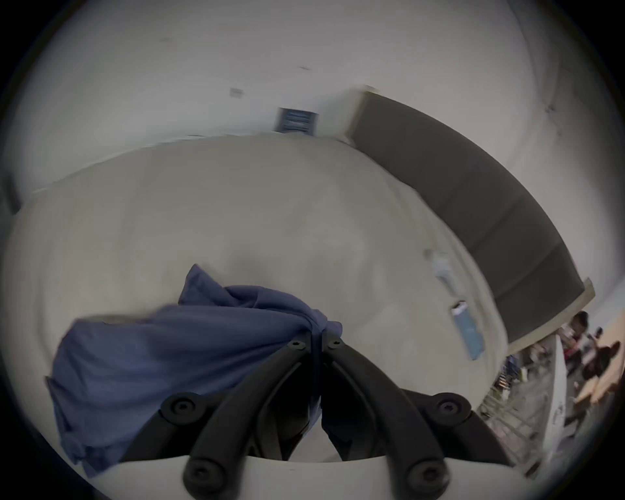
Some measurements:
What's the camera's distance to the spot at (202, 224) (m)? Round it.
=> about 0.27 m
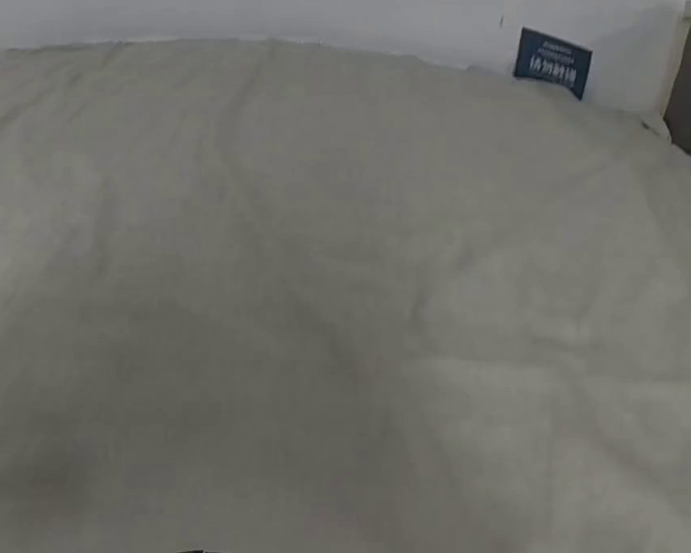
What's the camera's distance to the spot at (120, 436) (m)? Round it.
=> about 0.18 m
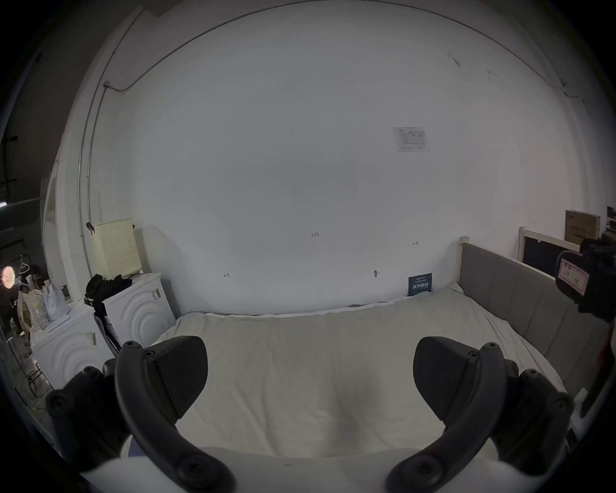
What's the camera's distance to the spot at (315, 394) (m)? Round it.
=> about 0.50 m
